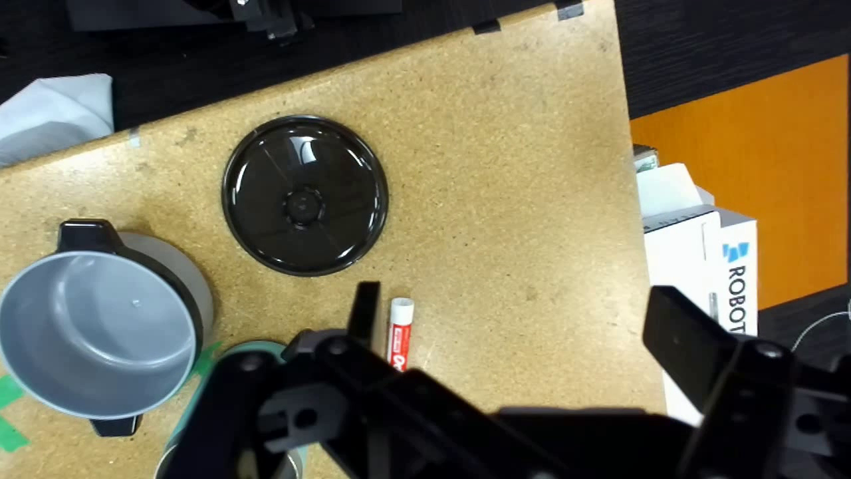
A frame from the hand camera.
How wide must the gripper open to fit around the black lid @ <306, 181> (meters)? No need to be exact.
I'd estimate 0.12 meters.
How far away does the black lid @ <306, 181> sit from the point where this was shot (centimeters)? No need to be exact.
Its depth is about 36 centimeters.
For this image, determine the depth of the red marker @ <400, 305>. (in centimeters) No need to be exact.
About 40 centimeters from the camera.
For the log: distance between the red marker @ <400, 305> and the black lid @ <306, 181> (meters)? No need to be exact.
Estimated: 0.12 meters.
